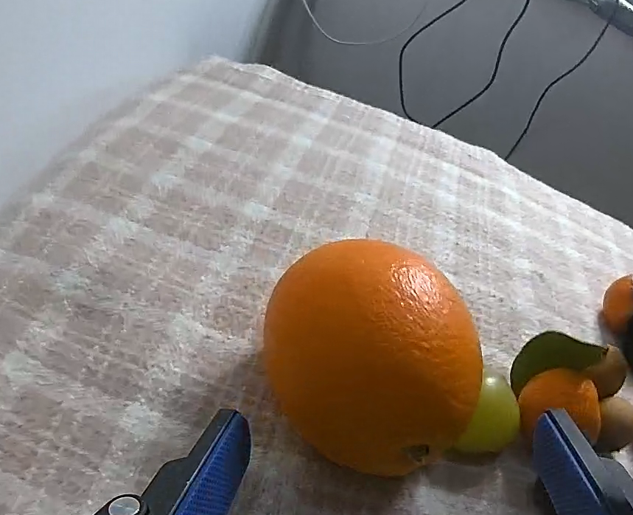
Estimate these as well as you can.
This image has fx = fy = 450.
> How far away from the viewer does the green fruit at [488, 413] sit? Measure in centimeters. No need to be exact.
14cm, roughly.
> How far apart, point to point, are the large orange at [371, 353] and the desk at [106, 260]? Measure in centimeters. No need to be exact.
About 12cm apart.
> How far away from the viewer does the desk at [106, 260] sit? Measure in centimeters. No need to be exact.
About 17cm.
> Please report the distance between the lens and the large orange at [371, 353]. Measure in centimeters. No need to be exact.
Looks like 11cm.
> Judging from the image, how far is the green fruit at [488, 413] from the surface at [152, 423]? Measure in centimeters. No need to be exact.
Somewhere around 11cm.
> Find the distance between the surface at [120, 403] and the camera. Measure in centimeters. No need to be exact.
About 13cm.
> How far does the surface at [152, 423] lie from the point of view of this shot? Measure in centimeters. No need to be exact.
Looks like 13cm.
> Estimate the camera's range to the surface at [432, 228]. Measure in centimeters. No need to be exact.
The depth is 25cm.
